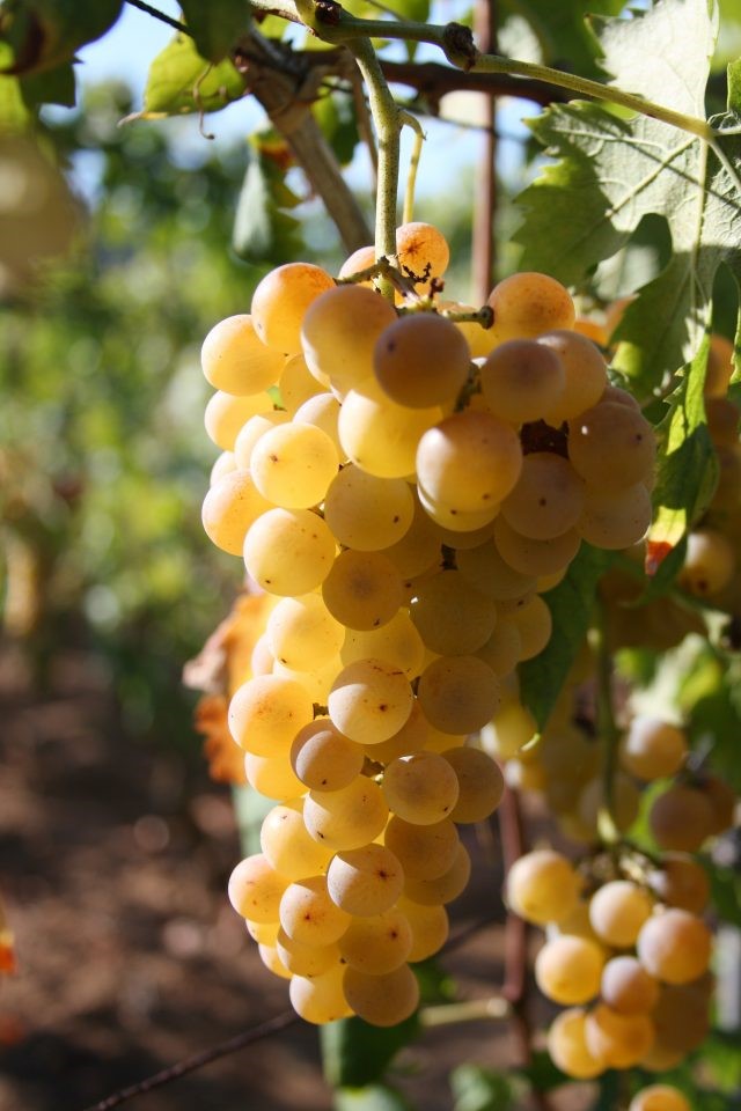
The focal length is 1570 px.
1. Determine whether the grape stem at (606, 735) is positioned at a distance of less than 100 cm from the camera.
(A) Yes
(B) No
A
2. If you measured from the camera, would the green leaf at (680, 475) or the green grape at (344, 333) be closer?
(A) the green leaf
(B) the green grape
B
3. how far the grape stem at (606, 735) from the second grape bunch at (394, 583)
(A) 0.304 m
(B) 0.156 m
B
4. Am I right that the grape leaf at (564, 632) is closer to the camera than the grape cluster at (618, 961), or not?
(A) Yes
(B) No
A
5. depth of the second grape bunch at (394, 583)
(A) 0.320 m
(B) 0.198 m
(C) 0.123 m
A
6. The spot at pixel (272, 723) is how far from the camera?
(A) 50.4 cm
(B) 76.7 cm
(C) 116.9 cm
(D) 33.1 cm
D
